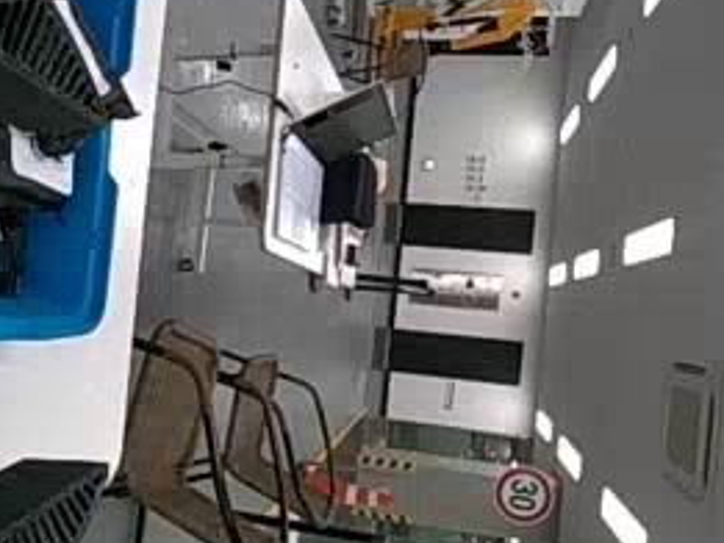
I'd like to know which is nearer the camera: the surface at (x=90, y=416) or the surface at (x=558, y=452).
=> The surface at (x=90, y=416).
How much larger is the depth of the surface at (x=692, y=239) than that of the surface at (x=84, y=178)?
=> ~4.1m.
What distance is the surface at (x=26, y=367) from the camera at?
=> ~0.5m.
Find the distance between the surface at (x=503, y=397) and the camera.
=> ~10.4m.
